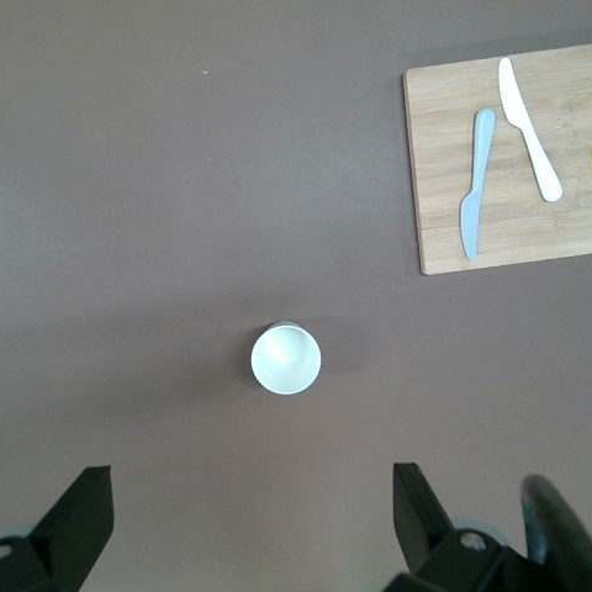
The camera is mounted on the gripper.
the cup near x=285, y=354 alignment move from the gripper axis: 0.016 meters right; 0.045 meters down
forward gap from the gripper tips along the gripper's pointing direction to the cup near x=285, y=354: 0.364 meters
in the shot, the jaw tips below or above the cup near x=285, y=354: below
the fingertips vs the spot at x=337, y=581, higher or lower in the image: higher
